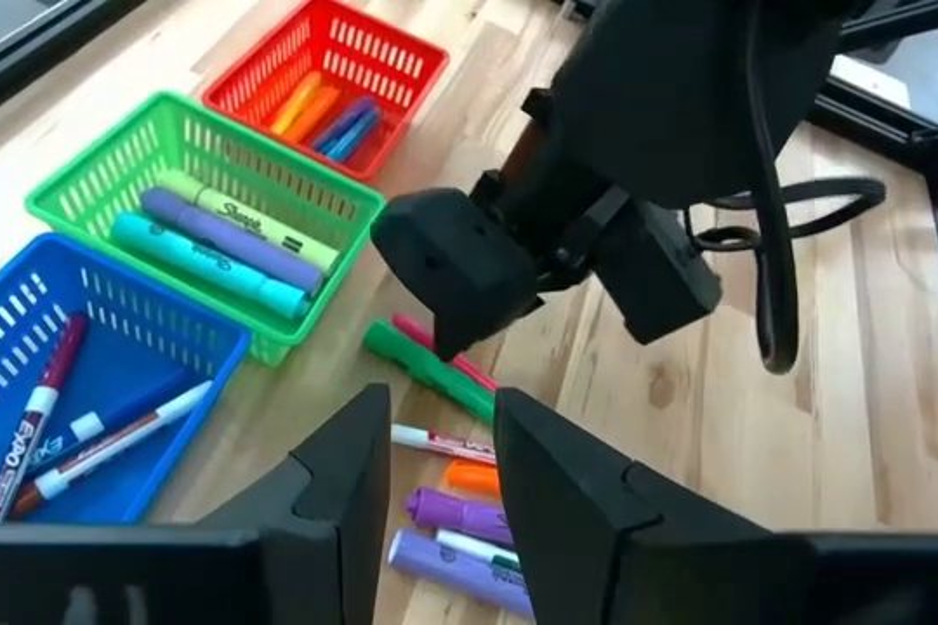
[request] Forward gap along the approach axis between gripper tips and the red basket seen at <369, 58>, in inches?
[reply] 14.6 in
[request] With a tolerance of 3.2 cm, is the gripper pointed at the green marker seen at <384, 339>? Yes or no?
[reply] no
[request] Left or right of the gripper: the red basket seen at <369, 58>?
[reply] left
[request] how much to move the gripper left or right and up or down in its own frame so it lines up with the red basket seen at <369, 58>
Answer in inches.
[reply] left 1.4 in, then up 3.7 in
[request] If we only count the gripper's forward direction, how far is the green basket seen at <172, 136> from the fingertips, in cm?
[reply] 26.1 cm
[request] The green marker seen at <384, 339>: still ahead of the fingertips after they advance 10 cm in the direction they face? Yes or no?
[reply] yes
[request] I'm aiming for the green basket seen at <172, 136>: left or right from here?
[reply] left
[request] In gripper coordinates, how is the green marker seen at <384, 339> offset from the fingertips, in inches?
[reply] left 0.8 in, then down 2.7 in, then forward 8.1 in
